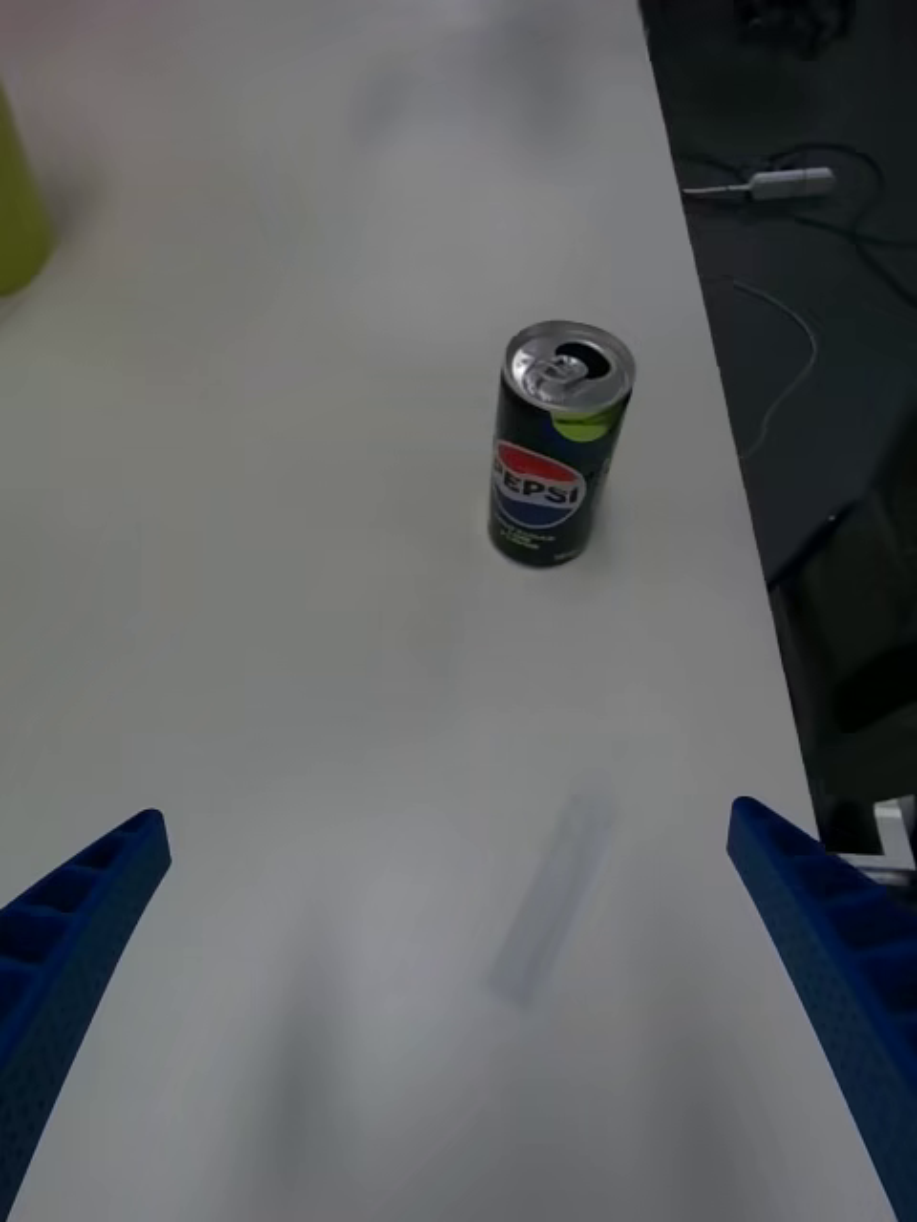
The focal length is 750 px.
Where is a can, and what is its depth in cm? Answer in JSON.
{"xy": [562, 409], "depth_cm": 28.0}
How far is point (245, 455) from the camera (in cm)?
39.6
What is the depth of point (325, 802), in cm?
30.1
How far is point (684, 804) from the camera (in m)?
0.303
